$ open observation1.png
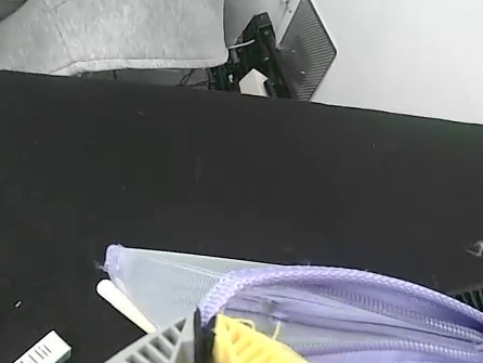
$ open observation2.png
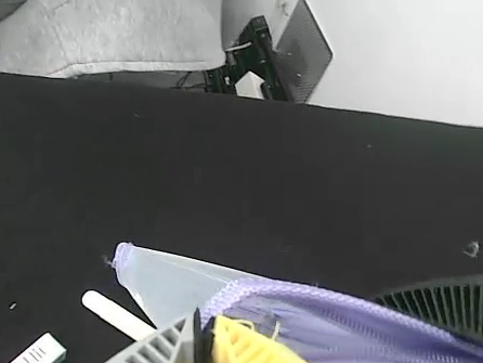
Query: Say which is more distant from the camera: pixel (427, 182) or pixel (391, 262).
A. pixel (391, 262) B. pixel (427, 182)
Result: B.
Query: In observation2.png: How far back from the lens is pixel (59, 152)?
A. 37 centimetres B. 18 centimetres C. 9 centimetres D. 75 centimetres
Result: A.
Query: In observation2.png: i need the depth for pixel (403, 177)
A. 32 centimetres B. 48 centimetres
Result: B.
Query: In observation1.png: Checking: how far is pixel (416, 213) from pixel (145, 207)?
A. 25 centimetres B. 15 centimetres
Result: A.
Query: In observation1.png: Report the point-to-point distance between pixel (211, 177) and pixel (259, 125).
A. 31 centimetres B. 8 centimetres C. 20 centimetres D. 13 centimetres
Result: B.
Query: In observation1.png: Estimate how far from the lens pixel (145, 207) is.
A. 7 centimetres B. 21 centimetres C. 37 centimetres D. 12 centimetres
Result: C.
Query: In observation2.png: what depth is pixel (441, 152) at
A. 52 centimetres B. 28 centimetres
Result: A.
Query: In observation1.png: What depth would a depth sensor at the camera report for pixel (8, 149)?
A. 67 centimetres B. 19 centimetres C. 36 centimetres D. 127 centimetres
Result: C.
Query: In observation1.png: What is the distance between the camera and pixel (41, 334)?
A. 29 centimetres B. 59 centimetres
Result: A.
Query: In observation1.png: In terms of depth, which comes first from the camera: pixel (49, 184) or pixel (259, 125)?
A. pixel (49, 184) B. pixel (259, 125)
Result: A.
